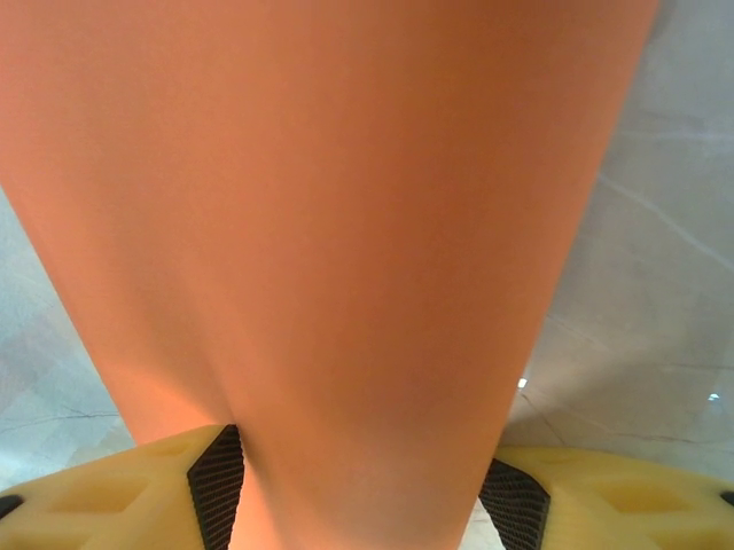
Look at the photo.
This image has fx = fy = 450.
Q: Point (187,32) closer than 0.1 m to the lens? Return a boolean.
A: true
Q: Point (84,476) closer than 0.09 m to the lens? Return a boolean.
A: true
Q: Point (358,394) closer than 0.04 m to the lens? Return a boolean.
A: false
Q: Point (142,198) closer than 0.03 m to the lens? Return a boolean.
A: false
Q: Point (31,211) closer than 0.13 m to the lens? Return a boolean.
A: true
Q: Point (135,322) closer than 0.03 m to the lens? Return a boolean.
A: false
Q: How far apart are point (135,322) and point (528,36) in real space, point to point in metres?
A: 0.077 m
